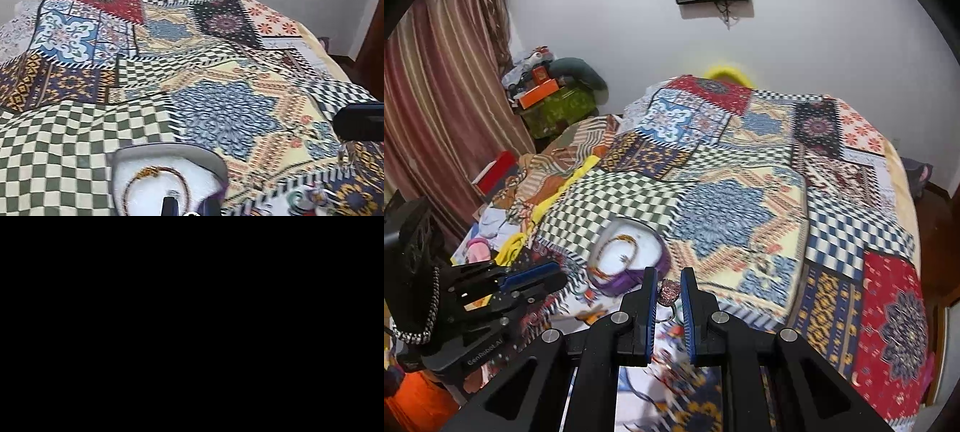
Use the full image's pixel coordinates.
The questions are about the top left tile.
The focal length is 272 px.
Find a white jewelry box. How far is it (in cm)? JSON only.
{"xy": [144, 162], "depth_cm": 23.0}
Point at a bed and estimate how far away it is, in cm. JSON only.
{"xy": [236, 100], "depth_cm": 32.0}
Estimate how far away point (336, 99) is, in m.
0.350
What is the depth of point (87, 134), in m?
0.268
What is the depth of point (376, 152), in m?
0.286
